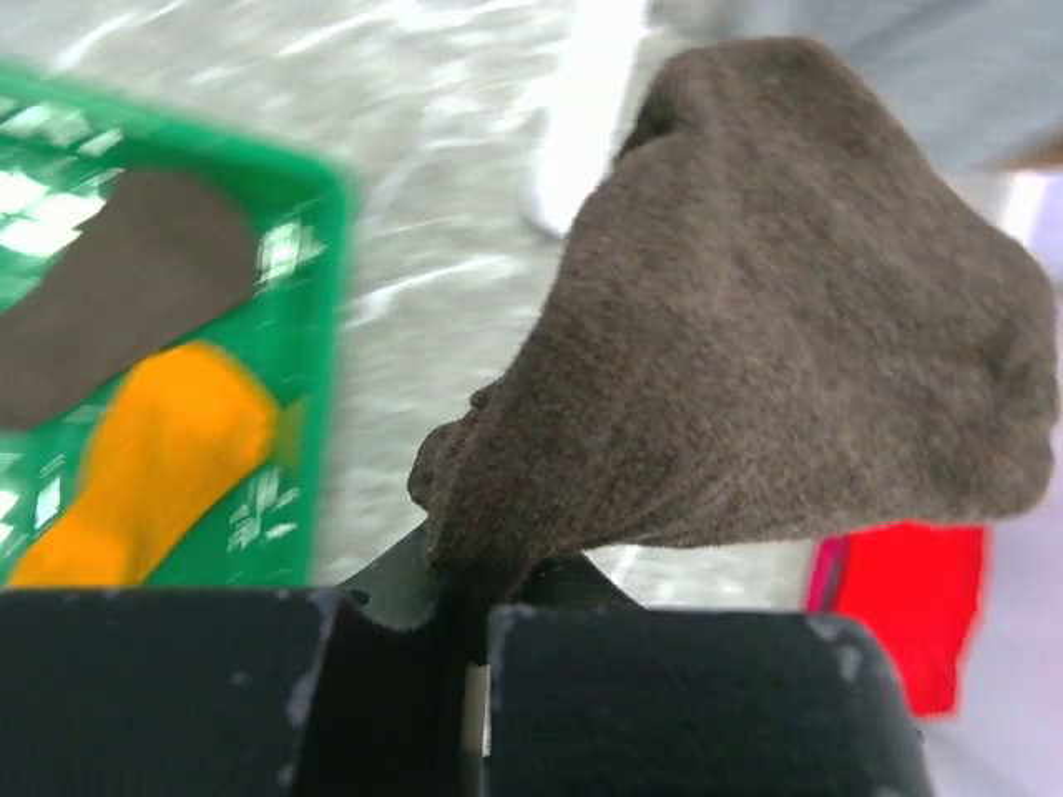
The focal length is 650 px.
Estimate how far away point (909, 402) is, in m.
0.100
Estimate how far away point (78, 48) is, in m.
0.280
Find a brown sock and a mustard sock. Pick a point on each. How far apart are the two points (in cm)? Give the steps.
Brown sock: pixel (160, 264), depth ≈ 28.5 cm
Mustard sock: pixel (186, 430), depth ≈ 29.6 cm
Difference across the image ≈ 7.4 cm
Depth difference = 29.6 − 28.5 = 1.1 cm
Straight-line distance = √(difference across the image² + depth difference²) = √(7.4² + 1.1²) = 7.5 cm
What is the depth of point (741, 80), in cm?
11.3
